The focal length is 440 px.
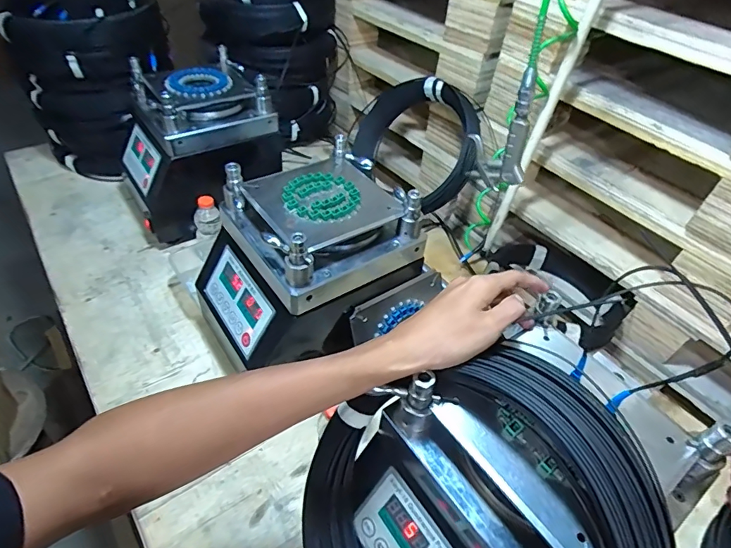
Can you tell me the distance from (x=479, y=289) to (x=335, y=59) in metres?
0.992

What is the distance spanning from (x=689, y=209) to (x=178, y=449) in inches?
32.02

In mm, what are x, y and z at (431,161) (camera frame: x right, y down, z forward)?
(171, -292, 1146)

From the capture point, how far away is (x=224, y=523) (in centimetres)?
54.9

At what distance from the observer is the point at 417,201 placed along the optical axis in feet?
1.890

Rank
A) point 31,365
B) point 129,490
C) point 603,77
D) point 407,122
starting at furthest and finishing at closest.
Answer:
point 31,365 → point 407,122 → point 603,77 → point 129,490

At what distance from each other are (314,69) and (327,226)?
74.3cm

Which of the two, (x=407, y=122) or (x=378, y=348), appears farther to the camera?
(x=407, y=122)

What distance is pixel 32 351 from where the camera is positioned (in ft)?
4.934

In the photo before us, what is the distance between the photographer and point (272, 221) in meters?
0.571

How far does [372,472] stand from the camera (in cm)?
46.0

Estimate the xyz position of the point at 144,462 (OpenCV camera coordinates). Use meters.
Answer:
(-0.165, 0.141, 0.329)

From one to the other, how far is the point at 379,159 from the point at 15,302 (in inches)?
58.09

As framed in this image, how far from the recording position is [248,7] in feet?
3.301

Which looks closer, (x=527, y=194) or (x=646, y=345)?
(x=646, y=345)

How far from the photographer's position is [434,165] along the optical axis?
1151mm

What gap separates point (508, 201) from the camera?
0.867 meters

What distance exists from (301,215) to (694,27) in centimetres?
64.9

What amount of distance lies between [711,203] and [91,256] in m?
1.063

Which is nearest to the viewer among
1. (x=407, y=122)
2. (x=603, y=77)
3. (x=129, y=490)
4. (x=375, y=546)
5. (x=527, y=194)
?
(x=129, y=490)

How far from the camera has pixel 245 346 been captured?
598 millimetres

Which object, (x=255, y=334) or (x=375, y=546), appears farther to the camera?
(x=255, y=334)

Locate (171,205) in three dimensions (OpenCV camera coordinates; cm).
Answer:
(-39.3, -13.9, 89.3)
